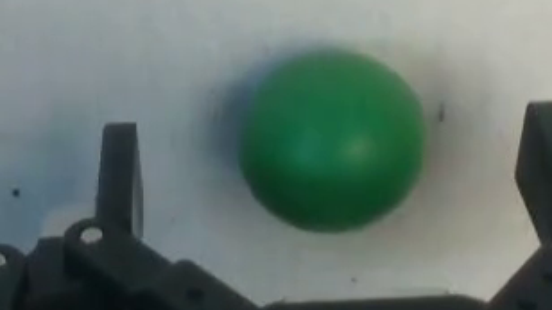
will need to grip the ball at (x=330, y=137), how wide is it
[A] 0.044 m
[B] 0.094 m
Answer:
[A] 0.044 m
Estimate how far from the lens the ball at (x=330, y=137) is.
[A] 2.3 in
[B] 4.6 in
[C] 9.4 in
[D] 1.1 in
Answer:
[C] 9.4 in
